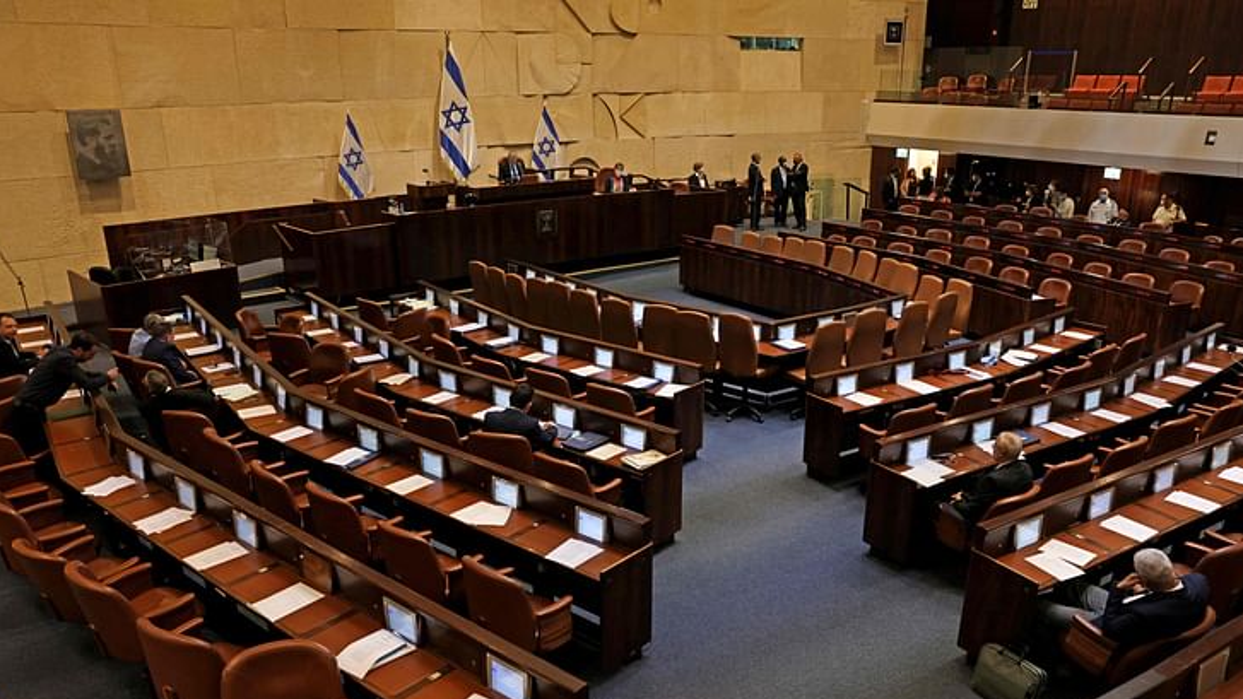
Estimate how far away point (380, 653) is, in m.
4.137
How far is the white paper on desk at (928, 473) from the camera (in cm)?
615.6
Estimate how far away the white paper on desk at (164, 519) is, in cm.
536.3
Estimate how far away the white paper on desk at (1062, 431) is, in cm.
699.6
